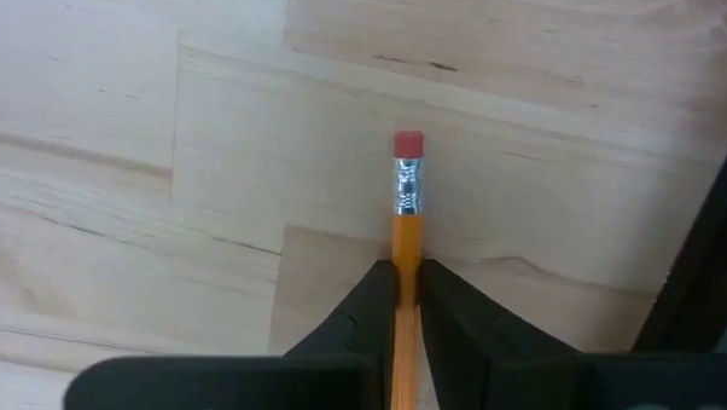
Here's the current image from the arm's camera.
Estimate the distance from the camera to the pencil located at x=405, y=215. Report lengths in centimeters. 9.5 cm or so.
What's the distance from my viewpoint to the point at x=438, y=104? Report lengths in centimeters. 8.8 cm from the camera.
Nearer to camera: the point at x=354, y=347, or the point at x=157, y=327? The point at x=354, y=347, it seems.
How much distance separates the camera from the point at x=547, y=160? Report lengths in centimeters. Somewhere near 9.0 cm.
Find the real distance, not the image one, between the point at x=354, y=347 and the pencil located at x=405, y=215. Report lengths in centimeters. Somewhere around 4.1 cm.
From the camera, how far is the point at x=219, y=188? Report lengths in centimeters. About 9.6 cm from the camera.
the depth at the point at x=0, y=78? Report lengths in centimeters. About 9.0 cm from the camera.
